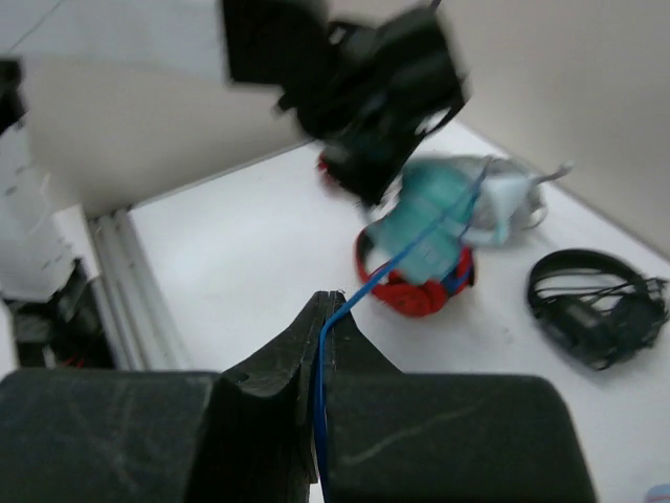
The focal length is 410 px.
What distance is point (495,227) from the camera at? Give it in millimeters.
roughly 423 millimeters
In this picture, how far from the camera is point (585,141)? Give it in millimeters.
roughly 677 millimeters
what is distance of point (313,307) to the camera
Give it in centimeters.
roughly 12.4 centimeters
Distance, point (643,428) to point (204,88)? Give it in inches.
roughly 32.2 inches
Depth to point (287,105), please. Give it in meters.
roughly 0.273 meters
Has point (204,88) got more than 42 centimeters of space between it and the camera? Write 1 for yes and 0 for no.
1
